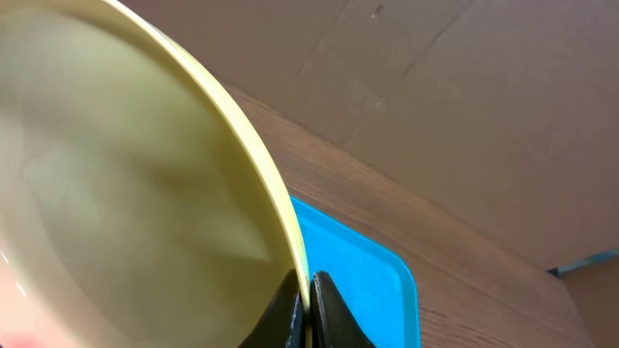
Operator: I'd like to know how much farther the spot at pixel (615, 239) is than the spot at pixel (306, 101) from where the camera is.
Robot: by 0.123 metres
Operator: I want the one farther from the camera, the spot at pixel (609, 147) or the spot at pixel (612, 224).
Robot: The more distant is the spot at pixel (612, 224).
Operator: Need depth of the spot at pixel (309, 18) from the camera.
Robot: The camera is 0.469 metres from the spot at pixel (309, 18).
